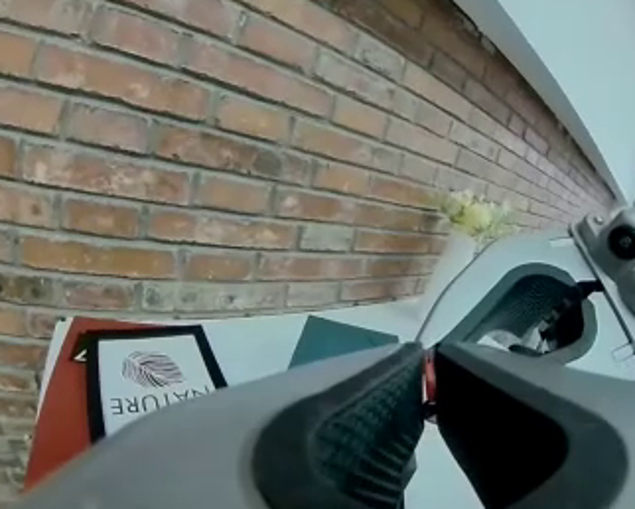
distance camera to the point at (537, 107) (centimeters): 71.1
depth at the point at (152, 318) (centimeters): 49.5
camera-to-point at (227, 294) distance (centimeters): 54.0
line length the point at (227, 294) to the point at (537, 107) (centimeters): 102.5
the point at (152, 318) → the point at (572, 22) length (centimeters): 111.9
